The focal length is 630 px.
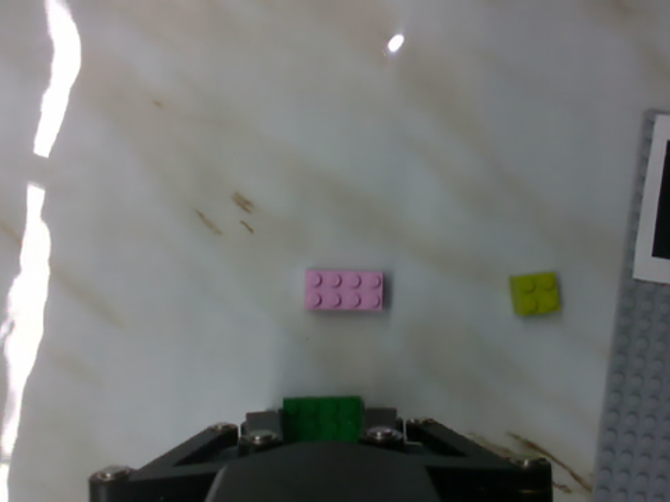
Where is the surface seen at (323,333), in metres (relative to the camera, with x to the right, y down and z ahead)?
(-0.005, 0.035, 0.265)

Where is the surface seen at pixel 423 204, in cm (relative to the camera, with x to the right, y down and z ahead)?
(3.8, -2.0, 26.8)

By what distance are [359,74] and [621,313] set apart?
15.0cm

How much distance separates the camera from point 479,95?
27.1 cm

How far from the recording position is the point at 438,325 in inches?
10.52

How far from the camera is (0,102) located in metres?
0.262

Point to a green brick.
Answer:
(321,416)

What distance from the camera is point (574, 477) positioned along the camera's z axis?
10.50 inches

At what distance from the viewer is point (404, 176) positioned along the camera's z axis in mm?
268

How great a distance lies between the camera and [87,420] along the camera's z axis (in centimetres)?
26.1

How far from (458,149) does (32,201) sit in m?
0.180

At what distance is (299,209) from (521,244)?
96mm

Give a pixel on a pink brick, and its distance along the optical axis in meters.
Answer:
(345,290), 0.257 meters

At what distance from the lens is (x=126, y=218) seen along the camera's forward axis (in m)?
0.263

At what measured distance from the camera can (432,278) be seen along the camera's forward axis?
0.268 m

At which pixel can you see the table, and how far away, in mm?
[203,154], 265 mm

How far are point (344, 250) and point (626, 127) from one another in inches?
5.19
